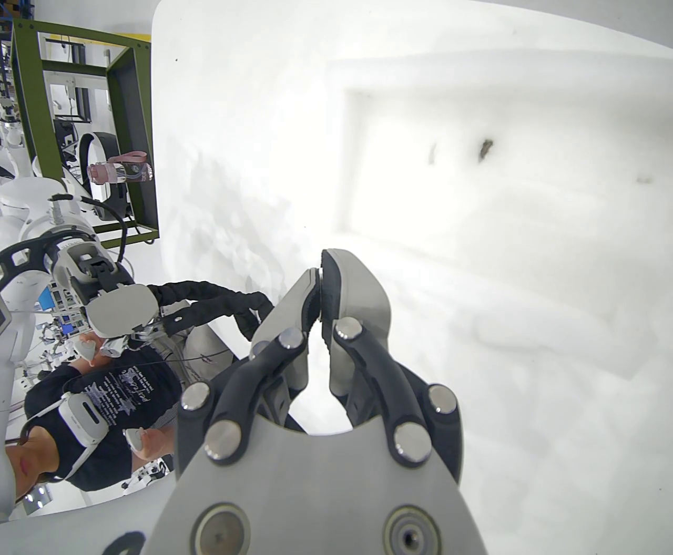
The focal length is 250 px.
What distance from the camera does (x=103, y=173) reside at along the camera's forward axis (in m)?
0.883

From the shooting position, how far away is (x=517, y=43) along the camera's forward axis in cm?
14.5

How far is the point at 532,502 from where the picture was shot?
0.745 ft

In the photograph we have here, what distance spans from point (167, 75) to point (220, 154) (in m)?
0.194

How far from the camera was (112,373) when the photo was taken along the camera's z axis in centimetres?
79.0

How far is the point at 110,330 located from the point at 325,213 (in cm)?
22.9

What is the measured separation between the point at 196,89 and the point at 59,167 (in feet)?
2.141

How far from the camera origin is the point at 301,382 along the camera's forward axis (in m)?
0.090

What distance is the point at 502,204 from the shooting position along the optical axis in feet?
0.563

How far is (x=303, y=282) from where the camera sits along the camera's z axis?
0.391 ft

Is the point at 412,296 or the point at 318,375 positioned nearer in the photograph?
the point at 412,296

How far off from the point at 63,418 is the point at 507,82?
109.7cm

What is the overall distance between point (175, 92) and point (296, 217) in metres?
0.331

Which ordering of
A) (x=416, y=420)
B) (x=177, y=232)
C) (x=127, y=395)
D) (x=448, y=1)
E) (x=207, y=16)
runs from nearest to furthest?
1. (x=416, y=420)
2. (x=448, y=1)
3. (x=207, y=16)
4. (x=177, y=232)
5. (x=127, y=395)

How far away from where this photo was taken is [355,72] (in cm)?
18.0

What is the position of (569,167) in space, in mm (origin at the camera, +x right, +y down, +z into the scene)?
(149, -62, 141)

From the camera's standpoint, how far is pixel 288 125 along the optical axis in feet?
0.934

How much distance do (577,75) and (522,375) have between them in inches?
8.63

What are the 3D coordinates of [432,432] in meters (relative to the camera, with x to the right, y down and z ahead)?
(0.027, 0.043, 0.063)

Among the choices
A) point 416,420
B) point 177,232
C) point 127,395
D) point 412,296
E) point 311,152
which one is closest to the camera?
point 416,420

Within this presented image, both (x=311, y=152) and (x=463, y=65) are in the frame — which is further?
(x=311, y=152)

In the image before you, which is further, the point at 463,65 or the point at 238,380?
the point at 463,65

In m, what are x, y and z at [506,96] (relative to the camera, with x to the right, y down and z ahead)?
(0.112, -0.108, 0.146)
